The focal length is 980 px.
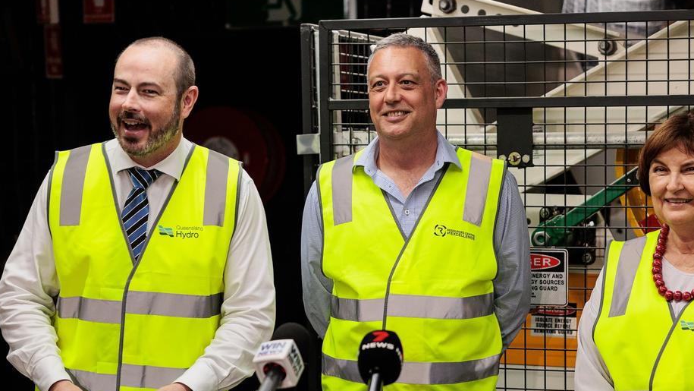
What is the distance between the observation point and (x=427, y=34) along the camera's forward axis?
11.1 feet

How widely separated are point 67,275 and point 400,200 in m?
0.89

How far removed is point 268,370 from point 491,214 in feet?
3.41

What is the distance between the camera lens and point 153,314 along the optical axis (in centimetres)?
249

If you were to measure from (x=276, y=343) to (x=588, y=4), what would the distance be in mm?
4255

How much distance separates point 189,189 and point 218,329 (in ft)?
1.23

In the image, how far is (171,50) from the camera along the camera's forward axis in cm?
259

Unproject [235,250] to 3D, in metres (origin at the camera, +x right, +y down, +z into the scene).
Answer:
(-0.29, 0.14, 2.57)

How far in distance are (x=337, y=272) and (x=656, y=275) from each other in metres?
0.81

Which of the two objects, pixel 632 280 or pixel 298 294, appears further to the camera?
pixel 298 294

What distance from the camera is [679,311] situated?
7.82 feet

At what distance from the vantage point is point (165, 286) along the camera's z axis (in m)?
2.50

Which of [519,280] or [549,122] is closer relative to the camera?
[519,280]

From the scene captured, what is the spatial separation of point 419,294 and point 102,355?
822 mm

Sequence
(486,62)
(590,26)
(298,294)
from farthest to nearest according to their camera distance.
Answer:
(298,294) → (590,26) → (486,62)

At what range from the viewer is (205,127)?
6.45 metres

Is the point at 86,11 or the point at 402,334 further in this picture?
the point at 86,11

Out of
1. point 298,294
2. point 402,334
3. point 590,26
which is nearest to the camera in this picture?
point 402,334

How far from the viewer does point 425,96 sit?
254cm

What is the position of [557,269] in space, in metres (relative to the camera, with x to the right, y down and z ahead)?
(0.65, 0.23, 2.98)

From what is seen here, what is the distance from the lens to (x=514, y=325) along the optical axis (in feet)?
8.65

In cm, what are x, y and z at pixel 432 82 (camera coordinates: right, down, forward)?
(23, -30, 258)

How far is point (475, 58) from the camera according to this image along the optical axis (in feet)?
11.3
